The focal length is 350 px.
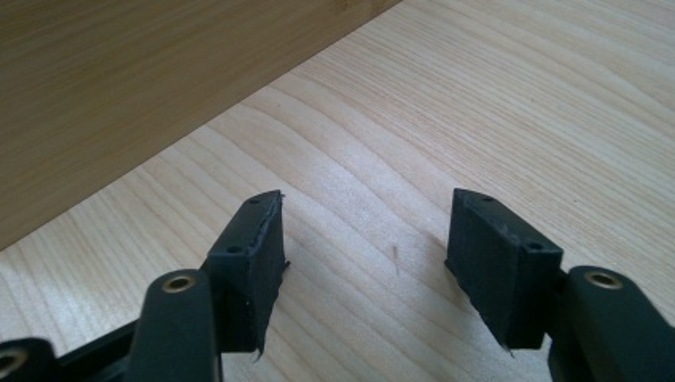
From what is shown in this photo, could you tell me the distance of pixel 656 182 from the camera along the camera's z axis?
4.79 inches

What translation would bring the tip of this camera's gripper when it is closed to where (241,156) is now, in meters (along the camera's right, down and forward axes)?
(-0.045, -0.019, 0.017)

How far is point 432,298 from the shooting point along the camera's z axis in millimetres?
101

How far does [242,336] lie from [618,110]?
16.4 cm

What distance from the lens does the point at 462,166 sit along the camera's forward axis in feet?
0.414

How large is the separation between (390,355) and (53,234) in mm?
114

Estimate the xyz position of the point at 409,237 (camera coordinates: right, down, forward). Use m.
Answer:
(0.024, 0.015, 0.112)

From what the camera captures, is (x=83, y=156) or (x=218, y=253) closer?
(x=218, y=253)

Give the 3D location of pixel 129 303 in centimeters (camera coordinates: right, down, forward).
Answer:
(-6.1, 3.3, 10.1)

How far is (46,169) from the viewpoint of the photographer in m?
0.105

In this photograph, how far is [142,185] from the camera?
123mm

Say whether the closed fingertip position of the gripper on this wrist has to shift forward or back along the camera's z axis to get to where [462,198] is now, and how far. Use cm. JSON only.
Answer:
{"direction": "back", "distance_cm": 2.8}

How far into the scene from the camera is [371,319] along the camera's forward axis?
98 millimetres

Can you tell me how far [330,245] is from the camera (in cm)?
11.0

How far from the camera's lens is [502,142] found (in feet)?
0.433

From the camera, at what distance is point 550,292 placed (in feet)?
0.210

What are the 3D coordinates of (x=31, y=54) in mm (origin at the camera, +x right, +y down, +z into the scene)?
(-76, -34, 86)

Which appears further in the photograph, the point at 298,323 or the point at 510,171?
the point at 510,171

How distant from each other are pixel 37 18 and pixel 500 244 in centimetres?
11.7

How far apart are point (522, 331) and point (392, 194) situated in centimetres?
6.1

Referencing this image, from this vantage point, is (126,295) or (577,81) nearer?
(126,295)

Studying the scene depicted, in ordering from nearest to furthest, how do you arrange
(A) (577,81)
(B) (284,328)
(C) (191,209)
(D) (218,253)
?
1. (D) (218,253)
2. (B) (284,328)
3. (C) (191,209)
4. (A) (577,81)

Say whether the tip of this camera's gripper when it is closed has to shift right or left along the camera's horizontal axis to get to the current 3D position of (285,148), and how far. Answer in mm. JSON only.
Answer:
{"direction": "left", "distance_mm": 28}

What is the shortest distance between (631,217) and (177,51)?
6.27 inches

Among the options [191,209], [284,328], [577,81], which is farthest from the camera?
[577,81]

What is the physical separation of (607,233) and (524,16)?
120 millimetres

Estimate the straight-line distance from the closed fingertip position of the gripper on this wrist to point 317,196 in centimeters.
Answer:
1.8
